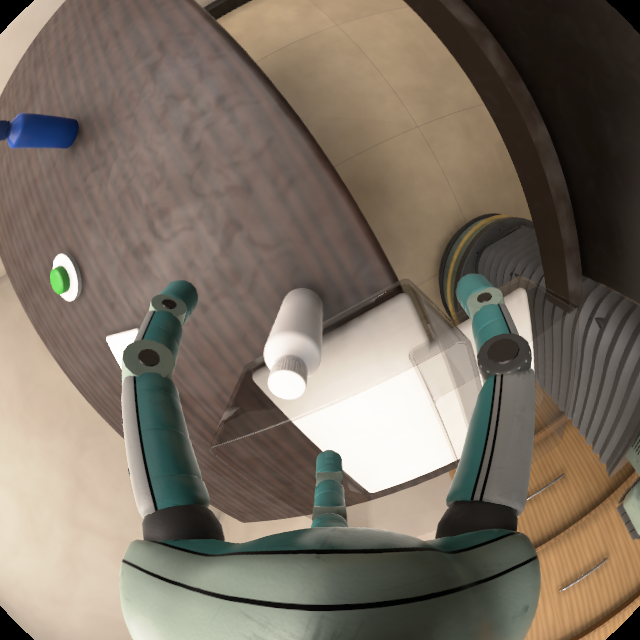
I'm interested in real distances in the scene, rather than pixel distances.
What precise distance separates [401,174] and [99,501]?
97.39 inches

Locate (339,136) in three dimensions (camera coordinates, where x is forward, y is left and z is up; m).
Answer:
(0.812, -0.074, 0.699)

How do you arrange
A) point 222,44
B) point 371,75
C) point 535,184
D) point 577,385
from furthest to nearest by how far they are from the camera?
point 371,75, point 577,385, point 535,184, point 222,44

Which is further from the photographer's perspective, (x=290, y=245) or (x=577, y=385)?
(x=577, y=385)

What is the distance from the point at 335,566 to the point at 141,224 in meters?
0.32

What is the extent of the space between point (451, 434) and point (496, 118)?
462 mm

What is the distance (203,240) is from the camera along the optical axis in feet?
0.79

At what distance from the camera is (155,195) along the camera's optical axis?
0.22 m

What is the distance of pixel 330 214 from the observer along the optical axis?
0.758ft

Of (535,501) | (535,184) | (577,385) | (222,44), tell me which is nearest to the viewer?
(222,44)

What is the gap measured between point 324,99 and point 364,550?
1.14 m

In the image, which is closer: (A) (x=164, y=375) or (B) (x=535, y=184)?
(A) (x=164, y=375)

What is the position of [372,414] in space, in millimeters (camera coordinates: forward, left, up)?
(308, -66, -120)

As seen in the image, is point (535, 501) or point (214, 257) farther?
point (535, 501)

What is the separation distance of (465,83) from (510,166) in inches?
16.86

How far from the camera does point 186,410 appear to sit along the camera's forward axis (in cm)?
34.7

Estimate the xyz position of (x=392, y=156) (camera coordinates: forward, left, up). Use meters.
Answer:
(0.838, -0.281, 0.634)

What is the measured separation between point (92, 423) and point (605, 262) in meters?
2.38

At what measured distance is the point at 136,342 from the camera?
0.07 meters

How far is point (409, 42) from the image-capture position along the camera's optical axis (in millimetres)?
585

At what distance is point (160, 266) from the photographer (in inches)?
9.95

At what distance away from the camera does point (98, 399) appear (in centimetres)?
35.9

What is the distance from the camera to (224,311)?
0.903 feet
